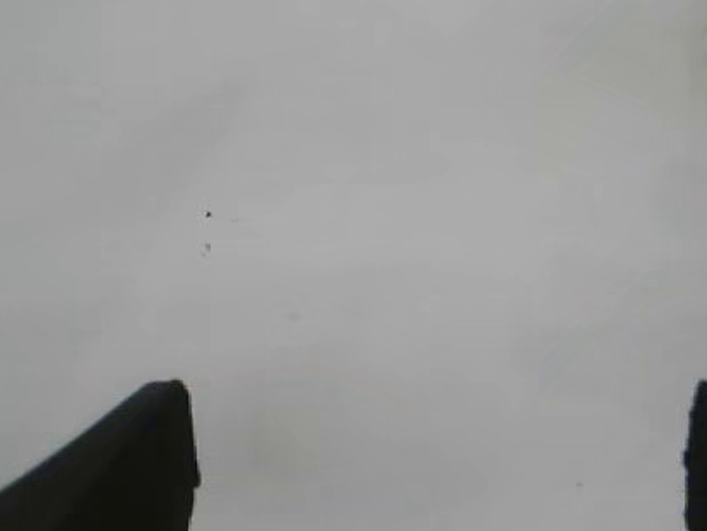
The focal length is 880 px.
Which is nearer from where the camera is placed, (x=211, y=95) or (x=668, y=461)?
(x=668, y=461)

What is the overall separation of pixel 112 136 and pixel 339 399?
195 mm

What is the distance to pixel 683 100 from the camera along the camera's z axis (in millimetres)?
436

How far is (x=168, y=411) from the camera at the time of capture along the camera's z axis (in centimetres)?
11.5

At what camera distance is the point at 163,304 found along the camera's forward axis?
0.401 metres

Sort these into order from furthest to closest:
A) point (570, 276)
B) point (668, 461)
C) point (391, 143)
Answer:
point (391, 143) > point (570, 276) > point (668, 461)

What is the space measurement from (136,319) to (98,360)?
23 millimetres

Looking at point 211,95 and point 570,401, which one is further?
point 211,95

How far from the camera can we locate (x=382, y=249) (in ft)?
1.323

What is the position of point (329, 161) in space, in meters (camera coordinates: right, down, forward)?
(-0.012, -0.051, 0.438)

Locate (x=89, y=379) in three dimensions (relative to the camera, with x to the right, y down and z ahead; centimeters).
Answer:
(-10.9, 4.7, 38.3)

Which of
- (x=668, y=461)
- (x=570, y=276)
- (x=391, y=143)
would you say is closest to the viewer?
(x=668, y=461)

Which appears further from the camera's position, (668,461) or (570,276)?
(570,276)

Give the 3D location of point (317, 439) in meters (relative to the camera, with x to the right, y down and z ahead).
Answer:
(-0.014, 0.068, 0.354)

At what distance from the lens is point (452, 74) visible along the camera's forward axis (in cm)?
46.5

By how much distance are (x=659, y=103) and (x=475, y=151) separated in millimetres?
99

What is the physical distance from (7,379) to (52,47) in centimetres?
20.8

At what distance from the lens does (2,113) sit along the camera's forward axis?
0.481 m

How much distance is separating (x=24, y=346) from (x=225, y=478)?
11.2 centimetres

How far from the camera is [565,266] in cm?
38.6

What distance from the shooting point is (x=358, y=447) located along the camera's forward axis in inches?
13.75

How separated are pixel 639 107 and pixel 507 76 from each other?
70 mm

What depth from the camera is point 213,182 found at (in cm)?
43.8
